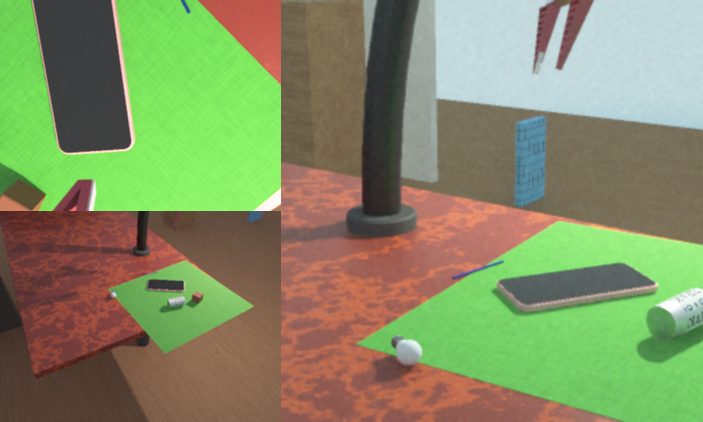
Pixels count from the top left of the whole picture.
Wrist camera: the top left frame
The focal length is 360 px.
Camera distance of the spot at pixel (93, 154) (metres)? Tell me briefly.
Roughly 0.362 metres from the viewpoint.
How far off is the spot at pixel (107, 26) from whoever took this picture (metres)? Tell me briefly.
Estimated at 0.319 metres.
Estimate depth: the cube @ (17, 207). Report lengths in metres. Tell me briefly.
Approximately 0.355 metres.
What depth does the camera see the phone @ (84, 67) at (metres)? Tell me briefly.
Estimated at 0.333 metres.
What depth does the camera see the spot at pixel (208, 194) at (metres)? Answer in a sentence.
The depth is 0.349 metres.
Distance, the spot at pixel (208, 194) to the cube @ (17, 207) (metres)? Answer in a sentence.
The distance is about 0.178 metres.
